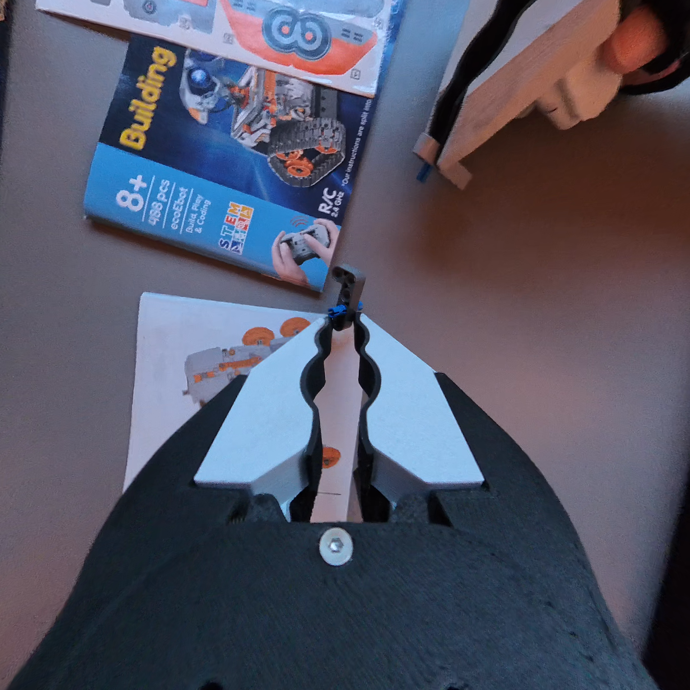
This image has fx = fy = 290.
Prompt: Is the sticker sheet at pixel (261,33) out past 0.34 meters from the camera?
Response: No.

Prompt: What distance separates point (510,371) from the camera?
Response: 0.174 meters.

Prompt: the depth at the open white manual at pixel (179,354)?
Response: 0.157 meters.

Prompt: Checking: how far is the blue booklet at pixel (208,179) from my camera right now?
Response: 0.148 meters.

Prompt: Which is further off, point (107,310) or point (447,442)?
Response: Point (107,310).

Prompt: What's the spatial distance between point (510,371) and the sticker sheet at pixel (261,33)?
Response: 0.226 meters.

